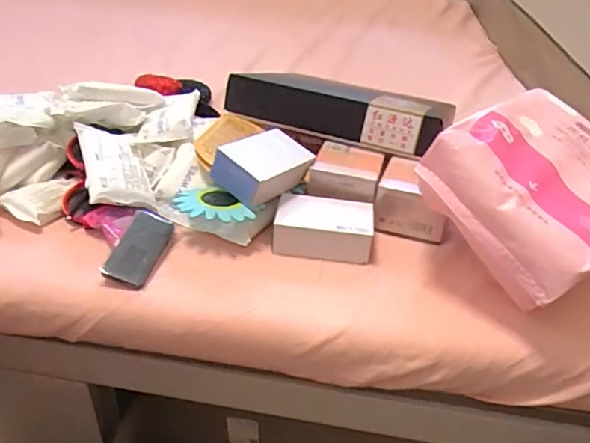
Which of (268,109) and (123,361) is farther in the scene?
(268,109)

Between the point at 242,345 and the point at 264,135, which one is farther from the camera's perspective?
the point at 264,135

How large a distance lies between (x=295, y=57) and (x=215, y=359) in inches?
28.37

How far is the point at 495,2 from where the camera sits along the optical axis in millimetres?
1213

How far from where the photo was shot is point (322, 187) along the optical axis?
539 mm

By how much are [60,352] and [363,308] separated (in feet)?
0.980

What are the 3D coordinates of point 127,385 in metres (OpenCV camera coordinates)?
(-0.171, 0.167, 0.510)

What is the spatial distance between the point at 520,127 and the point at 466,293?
0.514 feet

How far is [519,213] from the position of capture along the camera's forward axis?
0.386 m

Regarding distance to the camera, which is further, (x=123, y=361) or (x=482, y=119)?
(x=123, y=361)

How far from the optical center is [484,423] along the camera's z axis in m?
0.468

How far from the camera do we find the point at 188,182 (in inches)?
21.05

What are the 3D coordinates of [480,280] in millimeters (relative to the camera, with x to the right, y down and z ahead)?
(178, 57, 479)

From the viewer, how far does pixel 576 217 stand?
0.391 meters

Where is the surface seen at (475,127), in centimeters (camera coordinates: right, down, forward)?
(15.4, -8.0, 42.4)

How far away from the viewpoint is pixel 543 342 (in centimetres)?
42.0

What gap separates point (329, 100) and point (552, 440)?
407mm

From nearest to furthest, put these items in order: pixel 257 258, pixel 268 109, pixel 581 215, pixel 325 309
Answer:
pixel 581 215 < pixel 325 309 < pixel 257 258 < pixel 268 109

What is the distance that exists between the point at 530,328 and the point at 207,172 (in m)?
0.341

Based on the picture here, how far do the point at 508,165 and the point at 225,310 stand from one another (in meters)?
0.267

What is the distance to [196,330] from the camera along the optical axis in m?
0.432

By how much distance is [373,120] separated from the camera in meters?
0.556

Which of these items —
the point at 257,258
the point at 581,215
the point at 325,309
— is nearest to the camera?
the point at 581,215
